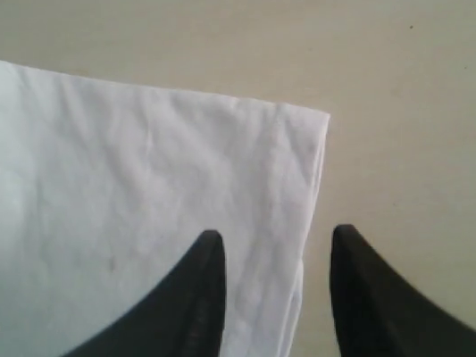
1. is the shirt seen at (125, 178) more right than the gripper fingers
no
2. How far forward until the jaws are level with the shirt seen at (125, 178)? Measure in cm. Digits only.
8.3
